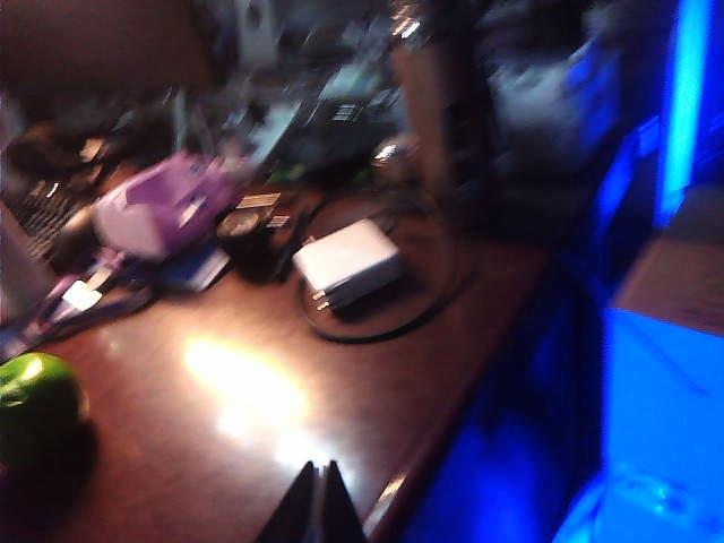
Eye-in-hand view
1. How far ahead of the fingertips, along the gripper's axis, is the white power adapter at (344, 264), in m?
Approx. 0.333 m
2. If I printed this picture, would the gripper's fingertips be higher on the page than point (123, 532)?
Yes
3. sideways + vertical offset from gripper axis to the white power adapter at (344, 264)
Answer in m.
0.020 m to the left and 0.155 m down
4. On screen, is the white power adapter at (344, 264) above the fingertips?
Yes
